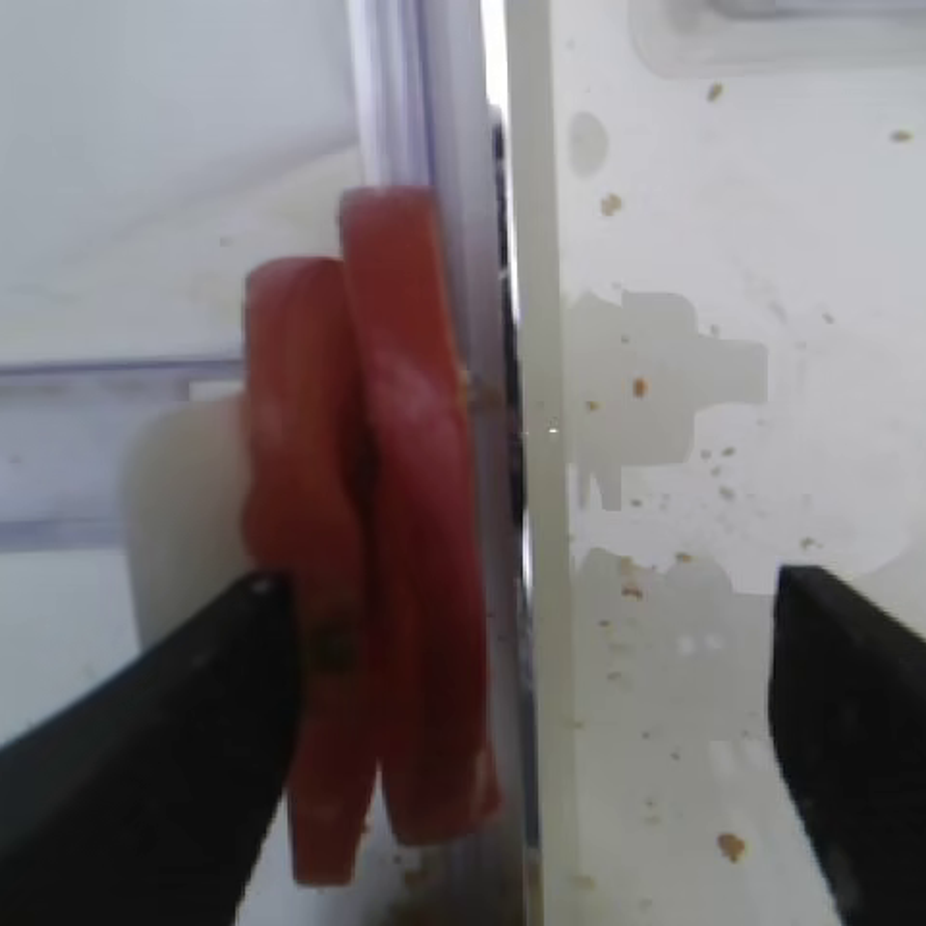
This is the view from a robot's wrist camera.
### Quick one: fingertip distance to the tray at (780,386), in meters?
Close to 0.076 m.

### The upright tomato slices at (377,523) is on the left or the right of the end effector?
My answer: left.

